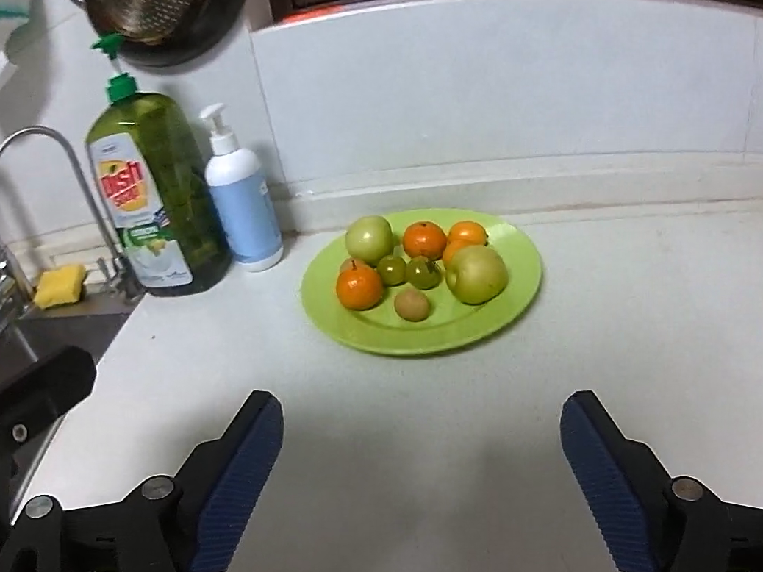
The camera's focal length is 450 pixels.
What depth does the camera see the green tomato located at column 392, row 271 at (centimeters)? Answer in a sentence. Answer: Seen from the camera, the green tomato located at column 392, row 271 lies at a depth of 41.3 cm.
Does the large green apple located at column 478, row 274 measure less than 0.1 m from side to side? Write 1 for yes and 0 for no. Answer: 1
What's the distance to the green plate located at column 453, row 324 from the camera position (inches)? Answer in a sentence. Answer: Relative to the camera, the green plate located at column 453, row 324 sits at a depth of 14.2 in.
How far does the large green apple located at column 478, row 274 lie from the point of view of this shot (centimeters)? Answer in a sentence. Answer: The large green apple located at column 478, row 274 has a depth from the camera of 36.3 cm.
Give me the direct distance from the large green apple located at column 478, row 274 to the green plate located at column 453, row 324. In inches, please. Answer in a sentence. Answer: A string stretched from the large green apple located at column 478, row 274 to the green plate located at column 453, row 324 would measure 1.8 in.
